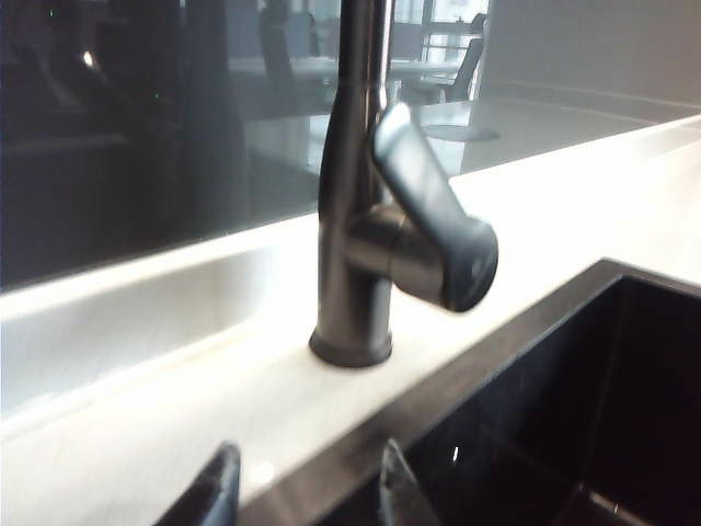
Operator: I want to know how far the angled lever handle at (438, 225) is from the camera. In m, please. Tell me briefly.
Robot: In camera coordinates, the angled lever handle at (438, 225) has a depth of 0.185 m.
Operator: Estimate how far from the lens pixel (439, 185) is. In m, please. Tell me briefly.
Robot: From the viewpoint of this photo, pixel (439, 185) is 0.178 m away.
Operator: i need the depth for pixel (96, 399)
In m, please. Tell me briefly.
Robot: Relative to the camera, pixel (96, 399) sits at a depth of 0.239 m.
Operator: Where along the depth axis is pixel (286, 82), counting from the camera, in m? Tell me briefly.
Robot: Seen from the camera, pixel (286, 82) lies at a depth of 0.291 m.
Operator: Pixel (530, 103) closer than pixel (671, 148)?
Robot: yes
